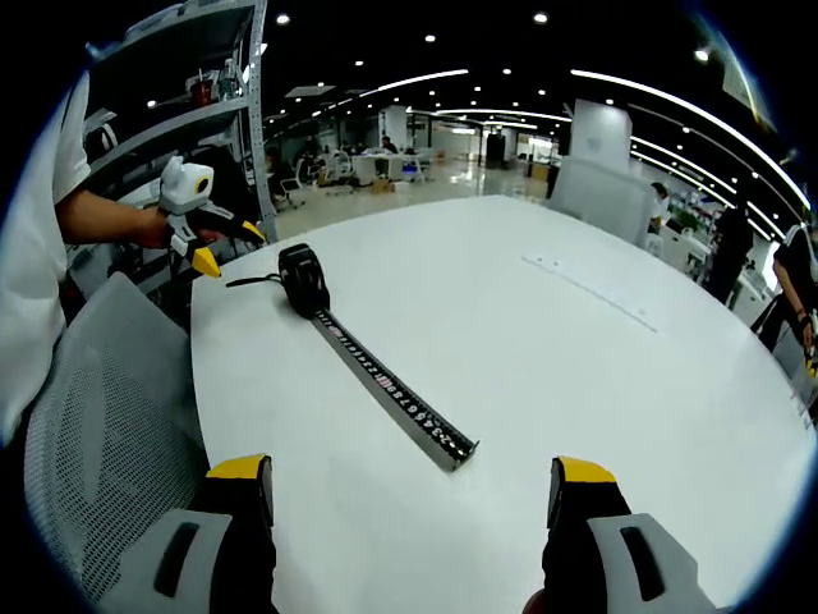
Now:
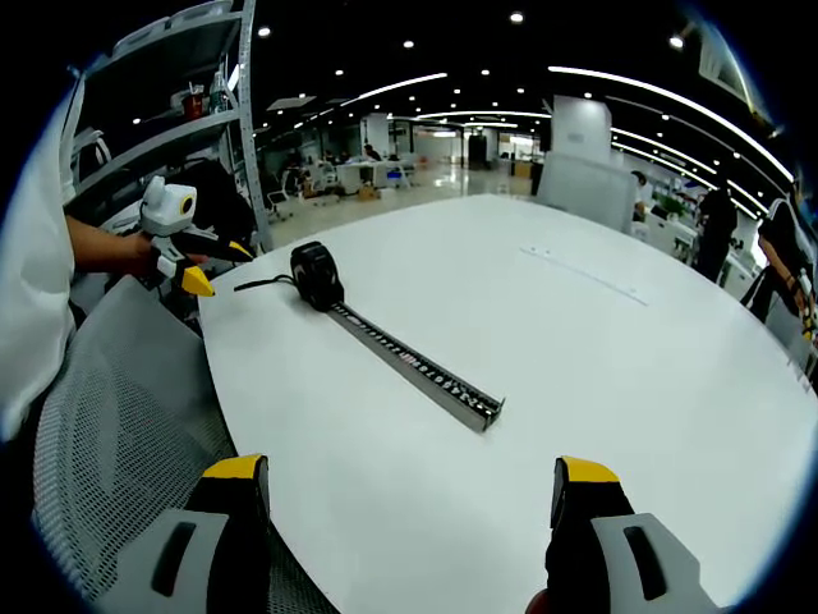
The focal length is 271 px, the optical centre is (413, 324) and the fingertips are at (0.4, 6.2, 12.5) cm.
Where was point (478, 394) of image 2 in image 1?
[452, 431]
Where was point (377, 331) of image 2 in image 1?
[357, 347]
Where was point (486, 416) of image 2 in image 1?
[456, 457]
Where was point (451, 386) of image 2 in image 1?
[425, 419]
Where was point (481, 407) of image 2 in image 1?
[453, 446]
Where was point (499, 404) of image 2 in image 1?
[472, 445]
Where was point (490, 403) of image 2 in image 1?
[463, 443]
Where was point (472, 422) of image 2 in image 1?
[441, 461]
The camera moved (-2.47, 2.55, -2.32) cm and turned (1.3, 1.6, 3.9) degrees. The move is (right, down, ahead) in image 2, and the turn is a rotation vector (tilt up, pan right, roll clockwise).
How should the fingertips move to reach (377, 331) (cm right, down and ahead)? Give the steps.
In image 1: (357, 347)
Lens distortion: small
Corrected for the turn = (357, 347) rotated by (-1.3, -1.6, -3.9) degrees = (351, 357)
Parallax in x = 351 - 377 = -26 px
Pixels from centre = 351 - 413 = -62 px
Depth = (focal length * move right - pixels from centre * move ahead) / parallax = (271 * (-2.47) - (-62) * (-2.32)) / (-26) = (-669.37 - 143.84) / (-26) = -813.21 / (-26) = 31.3 cm
Right of the camera = (x - centre x) * depth / focal length = (377 - 413) * 31.3 / 271 = -4.2 cm
Down from the camera = (y - centre y) * depth / focal length = (331 - 324) * 31.3 / 271 = 0.8 cm
From the fingertips = (right, down, depth) - fingertips = (-4.2, 0.8, 31.3) - (0.4, 6.2, 12.5) = (-4.6, -5.4, 18.8) cm
Would closing now pinch that exact spot? no
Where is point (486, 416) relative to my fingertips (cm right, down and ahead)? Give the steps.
In image 1: (456, 457)
Lens distortion: too large to triangulate
Depth by eye ~ 20.2 cm
Right of the camera ~ 5.8 cm
Down from the camera ~ 7.3 cm
From the fingertips = (right, down, depth) - fingertips = (5.8, 7.3, 20.2) - (0.4, 6.2, 12.5) = (5.4, 1.1, 7.7) cm
Would closing now pinch that exact spot? no
